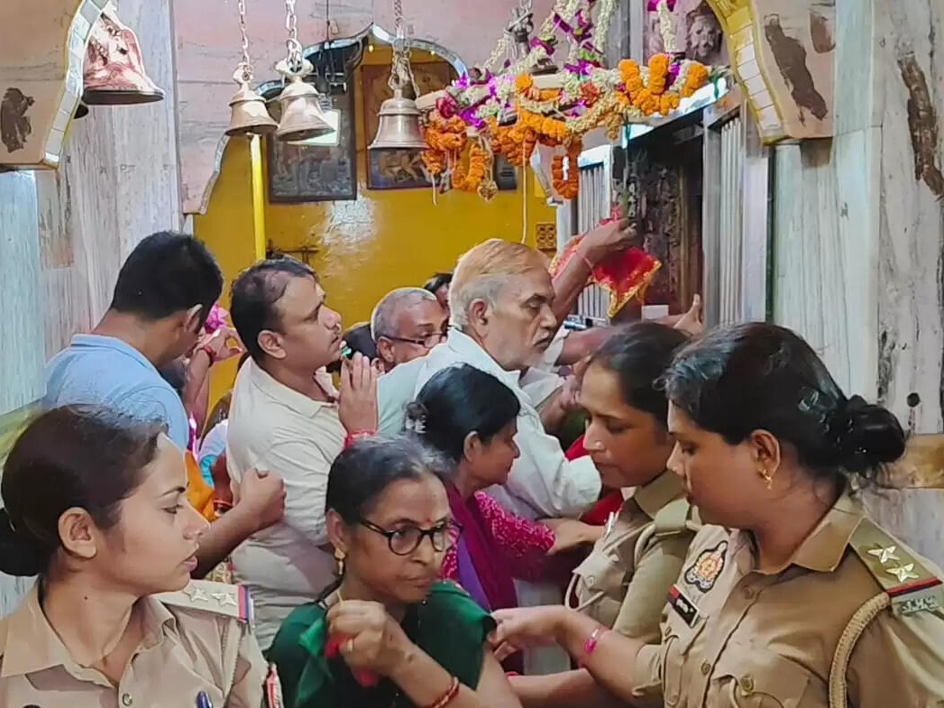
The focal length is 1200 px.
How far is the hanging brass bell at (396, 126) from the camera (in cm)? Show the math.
Opposite edges: (368, 146), (425, 146)
Actual size ~ 29.4 cm
Apparent size = 425 - 368 = 57 px
Distance from the camera = focal length * actual size / apparent size = 1200 * 29.4 / 57 = 618.9 cm
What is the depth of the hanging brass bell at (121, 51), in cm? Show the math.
Opposite edges: (109, 6), (109, 105)
Actual size ~ 30.4 cm
Apparent size = 105 - 6 = 99 px
Distance from the camera = focal length * actual size / apparent size = 1200 * 30.4 / 99 = 368.5 cm
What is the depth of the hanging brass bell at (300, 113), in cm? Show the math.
Opposite edges: (300, 76), (300, 142)
Actual size ~ 31.7 cm
Apparent size = 142 - 76 = 66 px
Distance from the camera = focal length * actual size / apparent size = 1200 * 31.7 / 66 = 576.4 cm
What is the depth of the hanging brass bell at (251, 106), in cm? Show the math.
Opposite edges: (244, 83), (244, 135)
Actual size ~ 25.8 cm
Apparent size = 135 - 83 = 52 px
Distance from the camera = focal length * actual size / apparent size = 1200 * 25.8 / 52 = 595.4 cm
